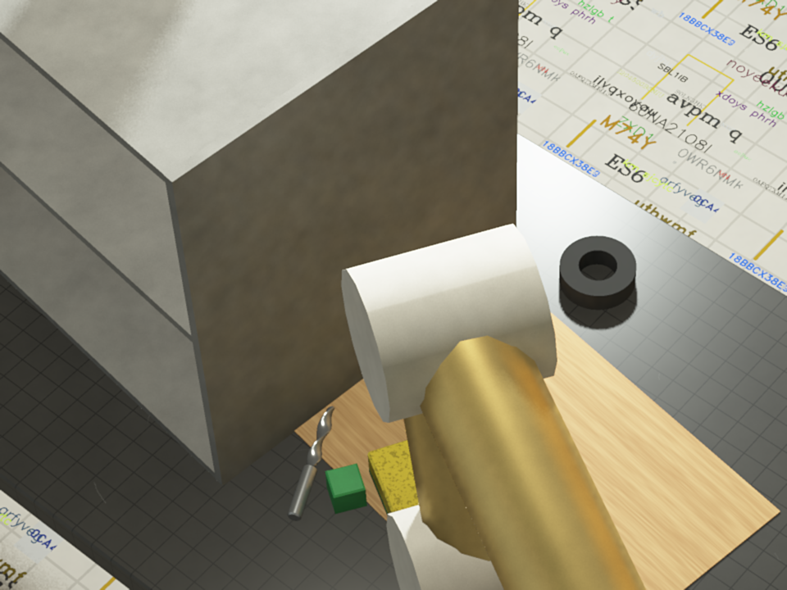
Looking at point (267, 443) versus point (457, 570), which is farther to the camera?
point (267, 443)

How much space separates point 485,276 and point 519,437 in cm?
10.5

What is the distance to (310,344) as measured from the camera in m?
1.856

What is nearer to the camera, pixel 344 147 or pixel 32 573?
pixel 344 147

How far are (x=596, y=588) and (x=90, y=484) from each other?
60.6 centimetres

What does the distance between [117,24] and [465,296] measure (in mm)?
371

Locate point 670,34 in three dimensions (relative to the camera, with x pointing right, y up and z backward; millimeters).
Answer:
(346, 326, -3021)

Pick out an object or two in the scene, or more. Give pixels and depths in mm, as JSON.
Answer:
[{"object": "block", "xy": [346, 488], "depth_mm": 1854}]

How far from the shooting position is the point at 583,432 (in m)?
1.909

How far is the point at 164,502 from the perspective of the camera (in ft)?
6.182

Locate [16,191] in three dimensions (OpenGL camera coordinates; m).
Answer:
(-0.323, 0.089, -2.073)

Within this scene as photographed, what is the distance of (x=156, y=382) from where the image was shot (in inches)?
76.56

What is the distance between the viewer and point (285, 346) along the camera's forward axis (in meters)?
1.831

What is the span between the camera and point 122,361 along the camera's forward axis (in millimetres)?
1958

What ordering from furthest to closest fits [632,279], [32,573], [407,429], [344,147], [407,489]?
[32,573]
[632,279]
[407,489]
[344,147]
[407,429]

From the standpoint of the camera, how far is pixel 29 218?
2054 mm

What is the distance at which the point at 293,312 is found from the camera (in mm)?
1810

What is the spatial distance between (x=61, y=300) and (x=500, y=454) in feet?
2.149
